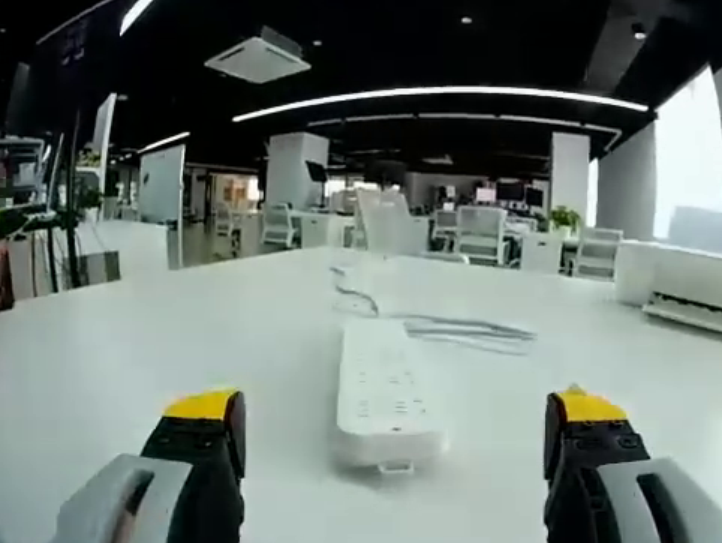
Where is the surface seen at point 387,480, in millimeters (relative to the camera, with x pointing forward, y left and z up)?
(173, -13, -137)

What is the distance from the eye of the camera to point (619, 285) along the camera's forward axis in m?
0.567

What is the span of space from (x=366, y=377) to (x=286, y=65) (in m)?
3.663

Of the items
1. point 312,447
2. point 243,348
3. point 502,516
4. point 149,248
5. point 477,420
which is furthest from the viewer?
point 149,248

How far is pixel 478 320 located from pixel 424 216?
16.814 ft

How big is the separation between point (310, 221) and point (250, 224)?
103.0cm

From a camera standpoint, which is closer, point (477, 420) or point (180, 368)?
point (477, 420)

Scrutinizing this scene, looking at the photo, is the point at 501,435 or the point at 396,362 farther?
the point at 396,362

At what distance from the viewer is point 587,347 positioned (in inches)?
13.82

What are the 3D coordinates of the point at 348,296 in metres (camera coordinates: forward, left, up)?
(0.580, 0.024, -0.045)

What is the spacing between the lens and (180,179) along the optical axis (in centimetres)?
205.6

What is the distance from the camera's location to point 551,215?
301.9 centimetres

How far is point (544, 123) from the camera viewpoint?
4.273 meters

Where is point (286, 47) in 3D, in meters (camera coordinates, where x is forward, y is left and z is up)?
(2.631, 0.845, 2.306)

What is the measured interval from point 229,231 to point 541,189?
529.3 centimetres

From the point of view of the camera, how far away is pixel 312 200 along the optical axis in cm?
515.9

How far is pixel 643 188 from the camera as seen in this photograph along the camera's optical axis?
9.876 ft

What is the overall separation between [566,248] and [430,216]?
3.017 m

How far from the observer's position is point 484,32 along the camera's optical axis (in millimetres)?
2295

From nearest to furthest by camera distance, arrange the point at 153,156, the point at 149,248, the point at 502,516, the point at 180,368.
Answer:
the point at 502,516, the point at 180,368, the point at 149,248, the point at 153,156

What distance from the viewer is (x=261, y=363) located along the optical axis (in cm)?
32.0

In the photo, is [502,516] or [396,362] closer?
[502,516]

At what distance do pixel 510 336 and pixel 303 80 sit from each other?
4.583m
